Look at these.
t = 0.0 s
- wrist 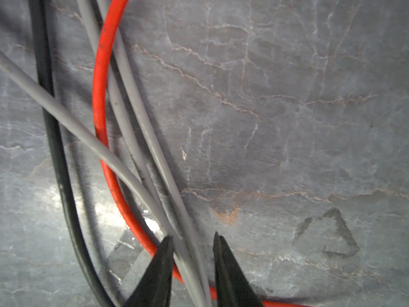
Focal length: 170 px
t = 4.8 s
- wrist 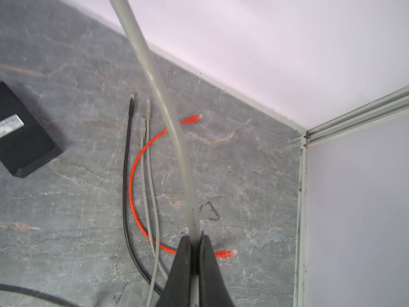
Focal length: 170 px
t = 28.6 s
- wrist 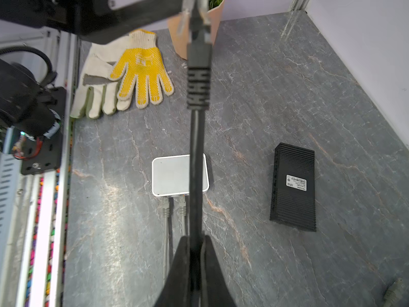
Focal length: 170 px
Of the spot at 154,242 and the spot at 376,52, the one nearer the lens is the spot at 154,242.
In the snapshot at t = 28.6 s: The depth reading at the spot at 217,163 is 35.7 centimetres.
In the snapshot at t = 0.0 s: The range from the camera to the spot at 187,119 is 10.0 centimetres.
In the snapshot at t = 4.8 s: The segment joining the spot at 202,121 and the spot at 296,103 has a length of 27.6 centimetres.
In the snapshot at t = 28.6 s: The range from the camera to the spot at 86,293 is 26.4 centimetres.
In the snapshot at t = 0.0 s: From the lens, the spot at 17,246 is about 10.9 centimetres away.
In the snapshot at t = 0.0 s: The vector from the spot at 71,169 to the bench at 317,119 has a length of 15.1 centimetres.
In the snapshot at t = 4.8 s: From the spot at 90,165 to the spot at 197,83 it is 30.6 centimetres.
